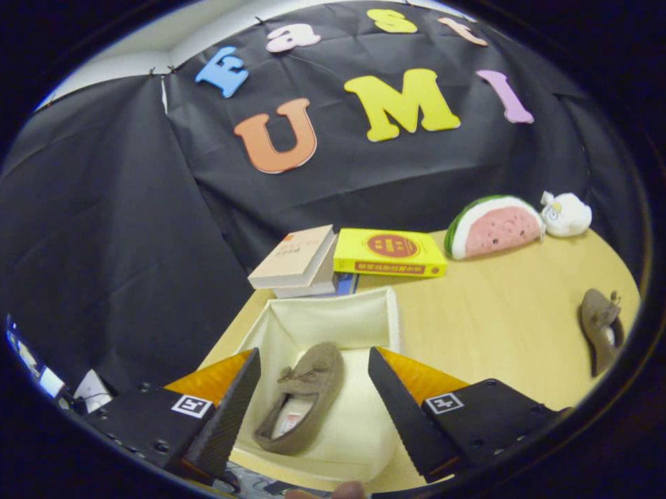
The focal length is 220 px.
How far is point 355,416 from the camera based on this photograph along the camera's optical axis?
0.227 m

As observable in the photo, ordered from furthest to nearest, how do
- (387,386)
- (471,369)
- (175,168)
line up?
(175,168) > (471,369) > (387,386)

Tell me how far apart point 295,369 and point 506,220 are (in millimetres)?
604

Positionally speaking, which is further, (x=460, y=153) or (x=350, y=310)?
(x=460, y=153)

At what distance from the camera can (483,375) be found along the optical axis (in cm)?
22.1

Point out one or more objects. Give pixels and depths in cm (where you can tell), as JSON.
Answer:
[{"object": "beige book", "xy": [295, 258], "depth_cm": 57.3}, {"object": "small white plush toy", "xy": [565, 213]}, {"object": "wooden table", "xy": [494, 312], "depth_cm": 33.0}, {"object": "watermelon-slice toy", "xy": [494, 227], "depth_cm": 44.7}, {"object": "cream storage box", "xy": [324, 322], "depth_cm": 31.8}, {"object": "yellow book", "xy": [390, 253], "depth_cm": 52.2}]

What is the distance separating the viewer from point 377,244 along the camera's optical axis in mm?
559

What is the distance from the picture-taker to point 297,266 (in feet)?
1.719

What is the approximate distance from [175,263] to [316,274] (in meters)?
0.659

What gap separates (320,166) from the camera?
2.514 ft

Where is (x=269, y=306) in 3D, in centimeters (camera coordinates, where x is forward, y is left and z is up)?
(32.6, 9.7, -10.2)

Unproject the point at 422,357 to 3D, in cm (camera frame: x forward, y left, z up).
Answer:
(30.4, -14.9, -20.2)

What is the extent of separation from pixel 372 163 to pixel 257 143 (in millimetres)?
460

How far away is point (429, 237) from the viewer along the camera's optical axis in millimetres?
600

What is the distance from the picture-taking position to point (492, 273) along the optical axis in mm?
437

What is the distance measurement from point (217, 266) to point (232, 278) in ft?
0.361

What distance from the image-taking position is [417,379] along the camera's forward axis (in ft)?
0.312
